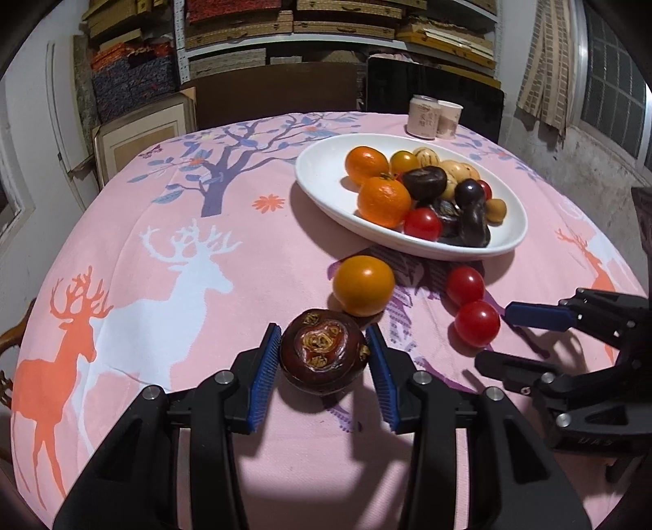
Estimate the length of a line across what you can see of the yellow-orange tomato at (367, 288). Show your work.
Real span ≈ 3.7 cm
Edges: (335, 272), (390, 299)
Span in pixels = √((390 - 335)² + (299 - 272)²) = 61 px
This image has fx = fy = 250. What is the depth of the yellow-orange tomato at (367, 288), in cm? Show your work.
Depth = focal length × real span / span in pixels = 250 × 3.7 / 61 = 15.2 cm
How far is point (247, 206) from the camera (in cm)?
24.5
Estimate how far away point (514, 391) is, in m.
0.097
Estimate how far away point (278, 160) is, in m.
0.322
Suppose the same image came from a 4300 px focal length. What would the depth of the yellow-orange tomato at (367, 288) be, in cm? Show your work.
Depth = focal length × real span / span in pixels = 4300 × 3.7 / 61 = 260.8 cm
